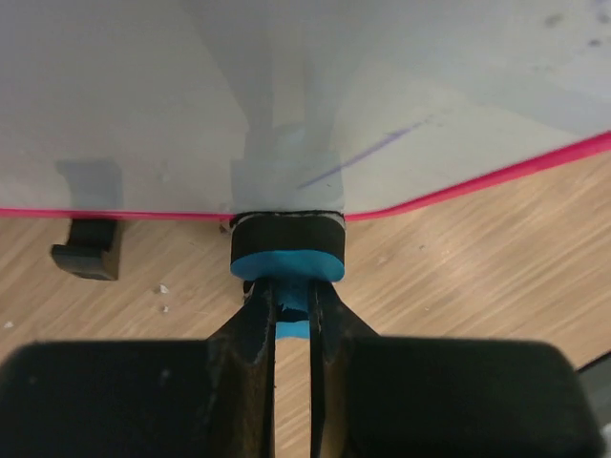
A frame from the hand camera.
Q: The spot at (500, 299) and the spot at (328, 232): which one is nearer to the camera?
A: The spot at (328, 232).
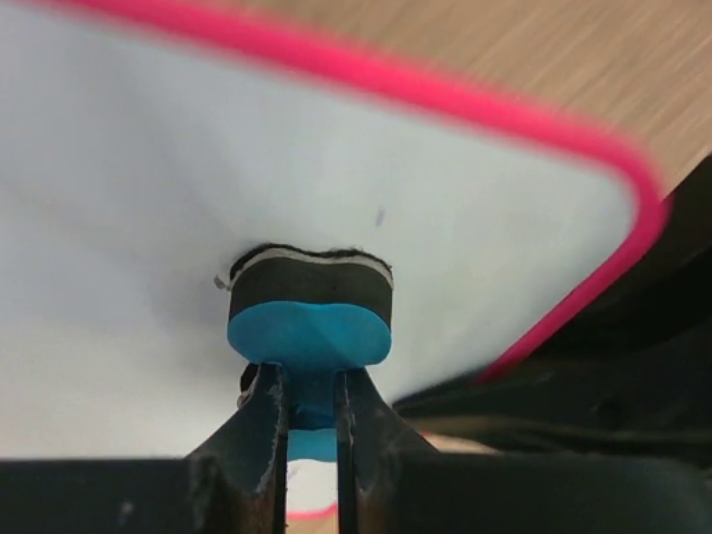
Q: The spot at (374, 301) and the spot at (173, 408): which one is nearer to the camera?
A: The spot at (374, 301).
